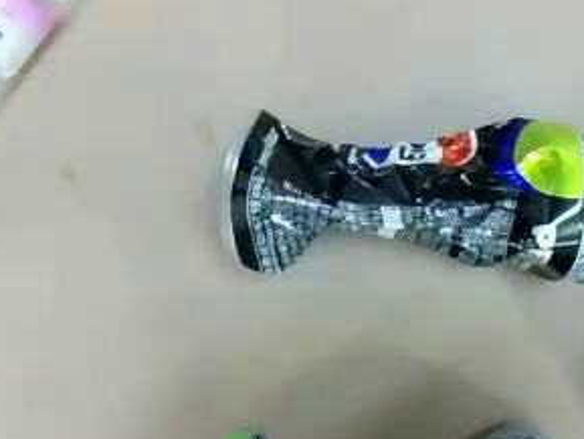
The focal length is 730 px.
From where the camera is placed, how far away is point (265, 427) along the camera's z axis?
286 mm

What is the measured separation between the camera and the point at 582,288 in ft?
0.90

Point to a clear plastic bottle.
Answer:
[5, 11]

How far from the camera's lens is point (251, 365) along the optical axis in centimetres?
28.6

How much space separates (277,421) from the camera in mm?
285

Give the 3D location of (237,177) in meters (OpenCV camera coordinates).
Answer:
(-0.017, -0.013, 0.231)

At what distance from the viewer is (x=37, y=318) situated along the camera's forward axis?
0.966 ft

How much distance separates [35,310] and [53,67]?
4.00 inches

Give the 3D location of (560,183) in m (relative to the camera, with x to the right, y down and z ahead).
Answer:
(0.085, -0.012, 0.223)

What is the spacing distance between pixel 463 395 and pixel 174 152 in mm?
150

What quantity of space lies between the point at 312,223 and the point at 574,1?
148 mm

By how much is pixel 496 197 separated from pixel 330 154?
2.29 inches

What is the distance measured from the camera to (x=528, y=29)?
0.913 ft

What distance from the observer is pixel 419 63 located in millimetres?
282

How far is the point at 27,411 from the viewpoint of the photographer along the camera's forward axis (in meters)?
0.29
